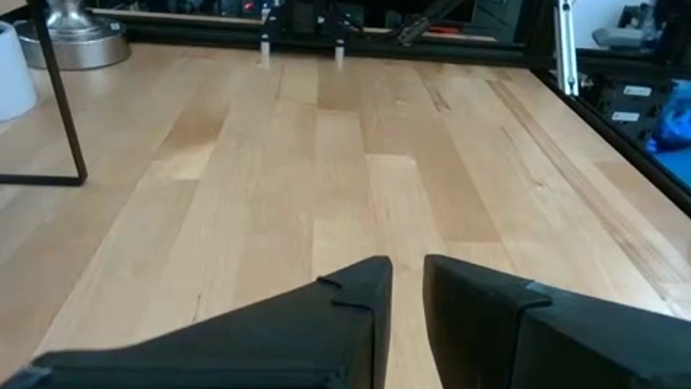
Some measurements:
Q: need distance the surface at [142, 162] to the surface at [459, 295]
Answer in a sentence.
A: They're about 39.0 cm apart.
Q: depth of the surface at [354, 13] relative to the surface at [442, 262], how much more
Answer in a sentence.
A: Depth difference is 84.5 cm.
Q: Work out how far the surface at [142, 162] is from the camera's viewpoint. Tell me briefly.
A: 41.6 cm or so.
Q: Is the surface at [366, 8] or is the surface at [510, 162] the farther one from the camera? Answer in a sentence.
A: That's the surface at [366, 8].
